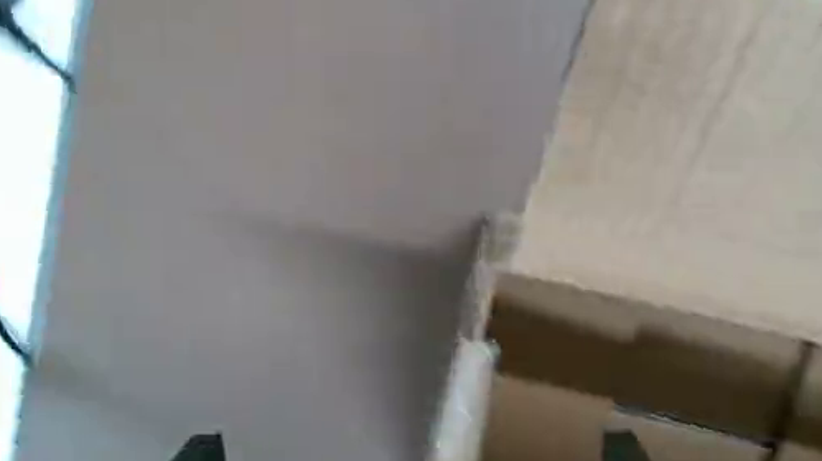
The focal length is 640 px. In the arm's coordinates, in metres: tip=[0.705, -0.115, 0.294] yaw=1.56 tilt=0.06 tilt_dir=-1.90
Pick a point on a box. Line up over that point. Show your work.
Box: pixel (733, 275)
Spot straight below the gripper: (469, 252)
Error right in the picture: about 0.104 m
Error up in the picture: about 0.024 m, after correcting for the viewing angle (in raw pixels, the point is below the landing spot)
Picture right, in the arm's axes = (cos(yaw), sin(yaw)) = (cos(1.56), sin(1.56)) = (0.011, 1.000)
Picture up, in the arm's axes = (-sin(yaw), cos(yaw)) = (-1.000, 0.011)
Move = error right * picture right + error up * picture up = 0.104 * (0.011, 1.000) + 0.024 * (-1.000, 0.011) = (-0.023, 0.104) m
Goal = tip + move = (0.705, -0.115) + (-0.023, 0.104) = (0.682, -0.011) m
Distance to move = sqrt((-0.023)^2 + 0.104^2) = 0.107 m
Lined up before moving (within 0.02 m)? 0.107 >= 0.02, so no
